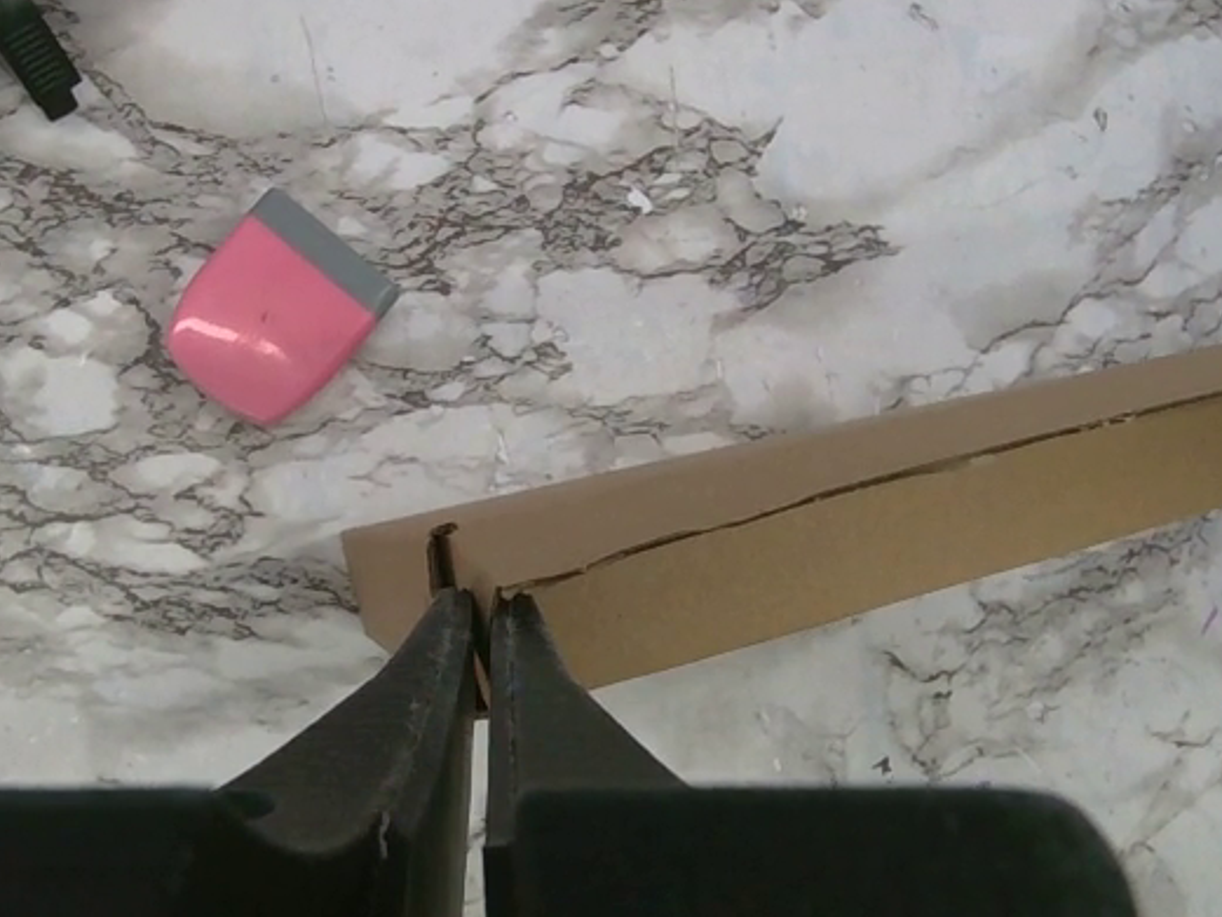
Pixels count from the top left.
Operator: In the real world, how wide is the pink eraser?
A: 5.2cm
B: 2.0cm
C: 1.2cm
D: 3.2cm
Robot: A
